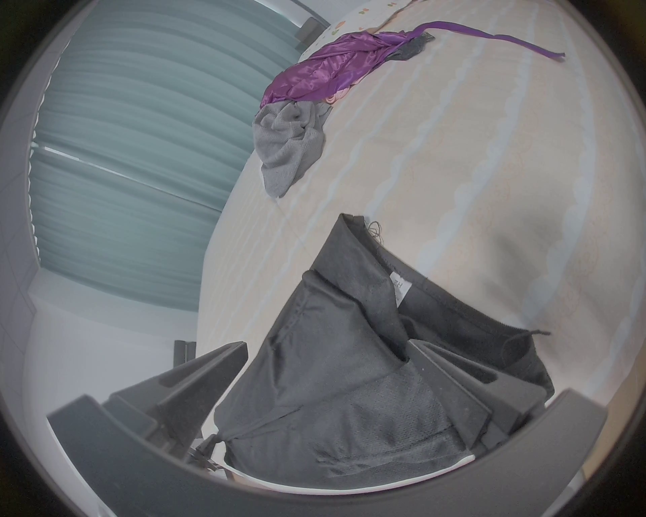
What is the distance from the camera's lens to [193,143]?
1004 mm

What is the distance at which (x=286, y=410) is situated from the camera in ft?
0.53

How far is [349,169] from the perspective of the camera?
0.21m

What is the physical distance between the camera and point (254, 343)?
27.8cm

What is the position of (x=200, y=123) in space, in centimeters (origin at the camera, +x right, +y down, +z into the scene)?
(-92.0, -101.5, 93.0)

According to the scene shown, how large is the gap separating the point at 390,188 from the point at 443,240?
0.247ft

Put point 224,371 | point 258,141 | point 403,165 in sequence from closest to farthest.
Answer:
point 224,371, point 403,165, point 258,141

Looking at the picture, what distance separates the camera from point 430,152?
132mm

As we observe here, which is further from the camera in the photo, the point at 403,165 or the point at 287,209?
the point at 287,209

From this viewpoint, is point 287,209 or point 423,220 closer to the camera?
point 423,220

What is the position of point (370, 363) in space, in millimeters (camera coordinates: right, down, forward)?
(34, 73, 109)

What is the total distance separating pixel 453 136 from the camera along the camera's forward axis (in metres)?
0.12

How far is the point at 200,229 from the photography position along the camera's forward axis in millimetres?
1471

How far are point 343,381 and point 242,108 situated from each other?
1.64 metres

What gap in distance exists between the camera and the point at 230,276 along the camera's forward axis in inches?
18.96

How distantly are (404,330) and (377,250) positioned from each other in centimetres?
7.0

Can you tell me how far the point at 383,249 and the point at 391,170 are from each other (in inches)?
3.40

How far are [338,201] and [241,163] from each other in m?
1.47

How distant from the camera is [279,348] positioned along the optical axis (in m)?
0.20

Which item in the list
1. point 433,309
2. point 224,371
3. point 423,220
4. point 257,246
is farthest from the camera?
point 257,246

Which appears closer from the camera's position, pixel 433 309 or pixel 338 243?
pixel 433 309

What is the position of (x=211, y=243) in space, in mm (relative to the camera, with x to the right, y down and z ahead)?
(-876, -120, 1231)

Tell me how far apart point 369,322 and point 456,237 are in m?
0.09
